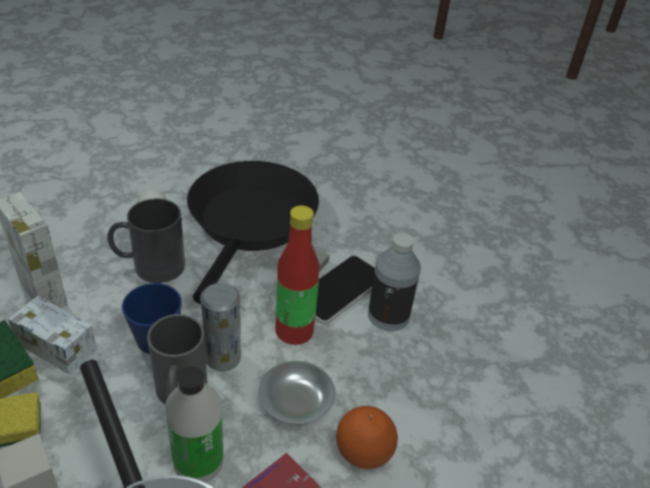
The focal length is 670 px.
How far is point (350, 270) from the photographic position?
1130 millimetres

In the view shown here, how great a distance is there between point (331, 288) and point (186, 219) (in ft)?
1.032

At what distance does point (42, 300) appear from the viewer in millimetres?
963

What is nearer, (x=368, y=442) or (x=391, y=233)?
(x=368, y=442)

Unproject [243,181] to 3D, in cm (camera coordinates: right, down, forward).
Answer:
(-16.0, -12.2, 129.6)

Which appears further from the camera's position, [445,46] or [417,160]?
[445,46]

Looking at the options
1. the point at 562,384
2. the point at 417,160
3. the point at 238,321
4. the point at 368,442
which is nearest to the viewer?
the point at 368,442

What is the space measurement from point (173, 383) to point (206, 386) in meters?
0.089

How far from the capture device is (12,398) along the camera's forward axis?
0.868m

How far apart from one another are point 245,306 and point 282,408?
0.204m

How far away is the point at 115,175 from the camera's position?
4.271 feet

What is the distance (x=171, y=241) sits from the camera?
1.042 meters

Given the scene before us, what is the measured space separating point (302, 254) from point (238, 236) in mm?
305

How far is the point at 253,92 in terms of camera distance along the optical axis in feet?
5.230

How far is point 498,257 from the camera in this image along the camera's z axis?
3.926ft

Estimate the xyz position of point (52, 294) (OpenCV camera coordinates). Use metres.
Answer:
(-0.416, 0.077, 0.999)

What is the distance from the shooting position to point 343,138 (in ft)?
4.796
